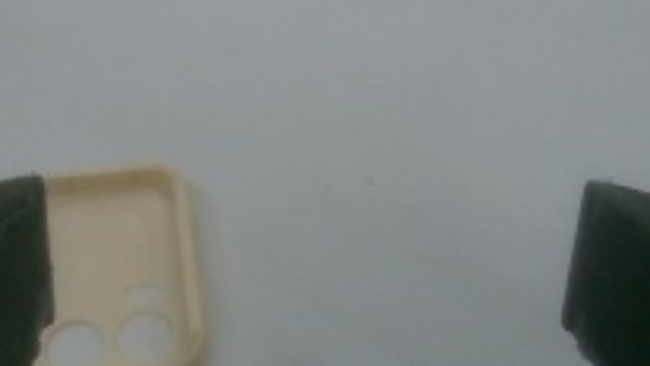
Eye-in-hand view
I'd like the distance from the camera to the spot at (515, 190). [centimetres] Roughly 24.7 cm from the viewpoint.
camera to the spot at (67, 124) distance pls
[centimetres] 25.6 cm.
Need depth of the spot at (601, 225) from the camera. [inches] The depth is 3.6 in.
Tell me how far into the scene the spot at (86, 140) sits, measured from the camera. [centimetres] It's about 25.1 cm away.
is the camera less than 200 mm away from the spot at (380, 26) No
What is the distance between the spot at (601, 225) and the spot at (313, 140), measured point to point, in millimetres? Best guess: 173 mm.
